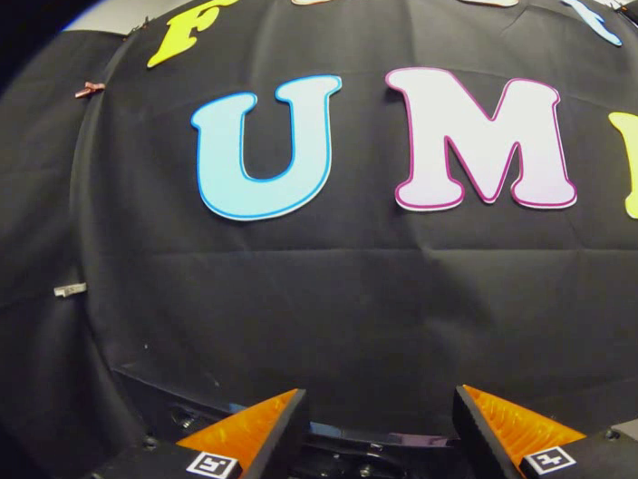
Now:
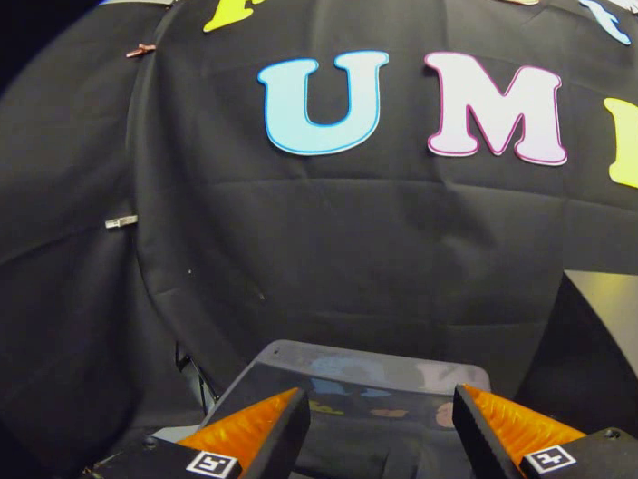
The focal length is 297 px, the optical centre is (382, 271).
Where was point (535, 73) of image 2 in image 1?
[527, 87]
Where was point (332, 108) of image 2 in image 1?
[273, 155]
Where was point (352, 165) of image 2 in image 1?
[303, 232]
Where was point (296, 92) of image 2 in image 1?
[231, 136]
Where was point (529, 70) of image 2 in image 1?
[520, 84]
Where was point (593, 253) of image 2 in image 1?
[611, 312]
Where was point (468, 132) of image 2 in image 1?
[449, 175]
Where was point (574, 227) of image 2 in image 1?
[589, 284]
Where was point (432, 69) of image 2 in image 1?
[396, 92]
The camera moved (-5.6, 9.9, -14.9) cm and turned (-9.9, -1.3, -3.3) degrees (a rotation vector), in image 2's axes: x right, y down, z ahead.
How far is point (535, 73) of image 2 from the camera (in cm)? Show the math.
Match in image 1: (527, 87)
Lens distortion: too large to triangulate
Depth ≈ 49.7 cm
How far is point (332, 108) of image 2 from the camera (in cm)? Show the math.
Match in image 1: (273, 155)
Lens distortion: too large to triangulate
Depth ≈ 58.3 cm
